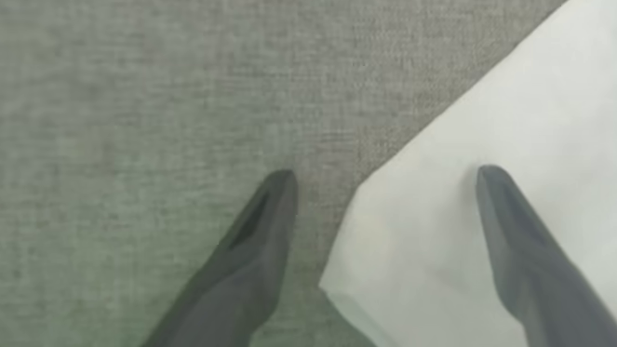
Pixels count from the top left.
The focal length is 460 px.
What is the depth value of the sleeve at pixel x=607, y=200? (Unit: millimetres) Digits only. 101
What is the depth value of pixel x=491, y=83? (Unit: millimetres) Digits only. 107
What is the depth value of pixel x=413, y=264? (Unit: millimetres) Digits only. 106
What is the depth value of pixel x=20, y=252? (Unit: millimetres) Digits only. 107
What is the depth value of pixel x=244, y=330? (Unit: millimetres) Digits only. 79
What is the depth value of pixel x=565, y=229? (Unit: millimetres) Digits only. 103
